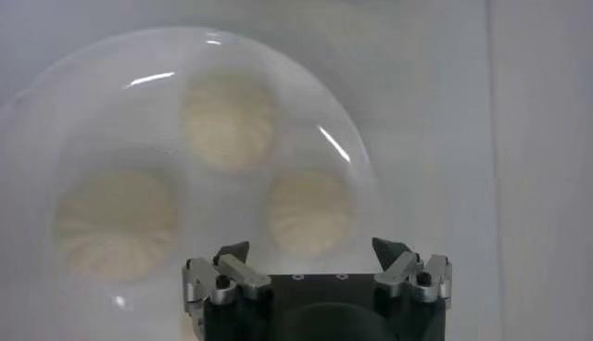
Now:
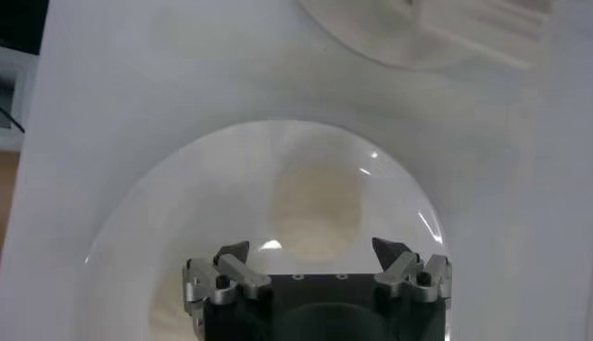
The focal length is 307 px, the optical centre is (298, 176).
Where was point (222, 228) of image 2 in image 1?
[133, 145]
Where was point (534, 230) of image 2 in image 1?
[442, 137]
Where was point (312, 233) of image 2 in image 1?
[232, 146]
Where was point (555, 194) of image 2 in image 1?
[455, 105]
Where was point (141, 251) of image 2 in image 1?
[37, 171]
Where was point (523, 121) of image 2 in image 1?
[418, 41]
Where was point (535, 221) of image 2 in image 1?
[442, 130]
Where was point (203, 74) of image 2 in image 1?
out of view
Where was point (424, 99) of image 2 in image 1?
[326, 20]
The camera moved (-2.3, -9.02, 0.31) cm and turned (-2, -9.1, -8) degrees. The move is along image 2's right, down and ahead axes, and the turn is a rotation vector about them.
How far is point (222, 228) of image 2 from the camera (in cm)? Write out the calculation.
Same point in image 1: (133, 145)
Lens distortion: small
Corrected for the turn = (133, 145) rotated by (2, 9.1, 8) degrees = (197, 119)
Shift in y = 119 - 228 = -109 px
Pixels from centre = 119 - 176 = -57 px
Depth = (focal length * move down - pixels from centre * move ahead) / shift = (307 * (-9.02) - (-57) * 0.31) / (-109) = (-2769.14 - (-17.67)) / (-109) = -2751.47 / (-109) = 25.2 cm
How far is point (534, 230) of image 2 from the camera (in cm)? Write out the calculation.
Same point in image 1: (442, 137)
Lens distortion: small
Corrected for the turn = (442, 137) rotated by (2, 9.1, 8) degrees = (513, 148)
Shift in y = 148 - 230 = -82 px
Pixels from centre = 148 - 176 = -28 px
Depth = (focal length * move down - pixels from centre * move ahead) / shift = (307 * (-9.02) - (-28) * 0.31) / (-82) = (-2769.14 - (-8.68)) / (-82) = -2760.46 / (-82) = 33.7 cm
